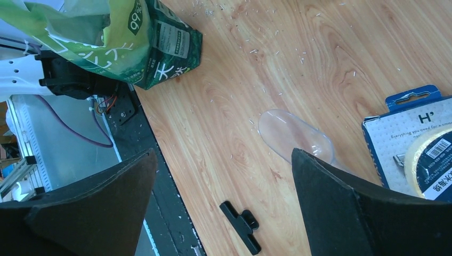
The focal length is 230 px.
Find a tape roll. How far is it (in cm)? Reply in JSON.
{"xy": [429, 153], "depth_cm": 22.0}
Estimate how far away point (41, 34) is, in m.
0.254
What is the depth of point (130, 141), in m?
0.525
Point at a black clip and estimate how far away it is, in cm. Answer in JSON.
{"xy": [243, 221], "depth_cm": 38.2}
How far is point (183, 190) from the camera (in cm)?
46.4
